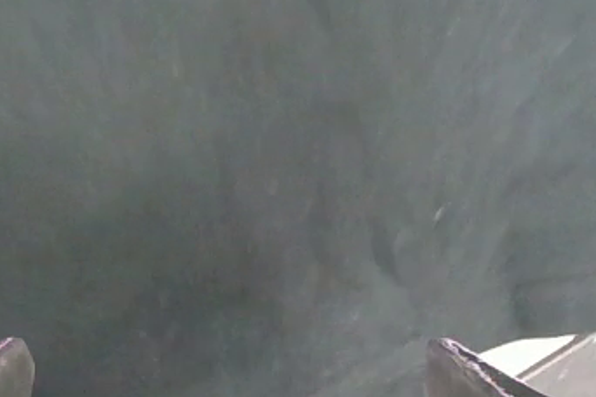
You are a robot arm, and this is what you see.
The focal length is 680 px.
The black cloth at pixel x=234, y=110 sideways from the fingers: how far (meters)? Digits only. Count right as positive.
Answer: 0.001
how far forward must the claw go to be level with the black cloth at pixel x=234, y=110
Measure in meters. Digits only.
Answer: 0.071
